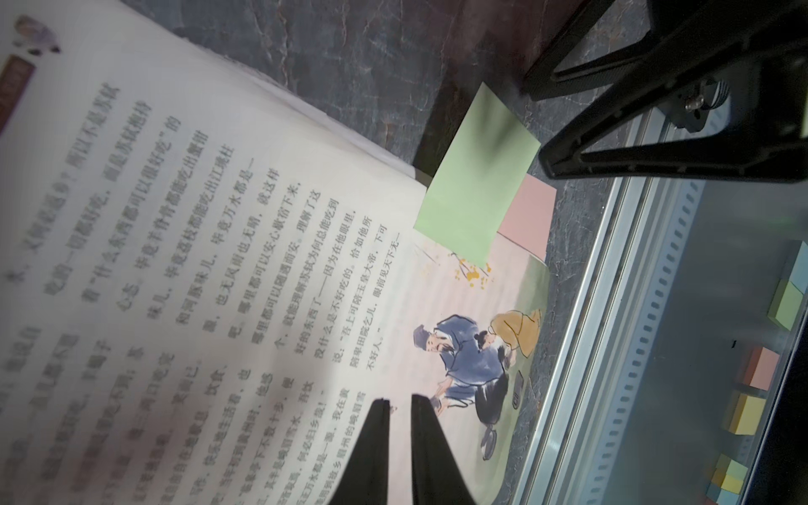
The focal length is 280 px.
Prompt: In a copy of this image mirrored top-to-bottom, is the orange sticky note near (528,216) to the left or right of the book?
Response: right

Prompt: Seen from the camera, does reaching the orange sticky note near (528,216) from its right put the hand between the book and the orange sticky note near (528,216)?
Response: no

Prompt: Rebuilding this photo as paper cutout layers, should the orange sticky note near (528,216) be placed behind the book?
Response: yes

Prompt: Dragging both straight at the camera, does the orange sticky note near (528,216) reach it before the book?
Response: no

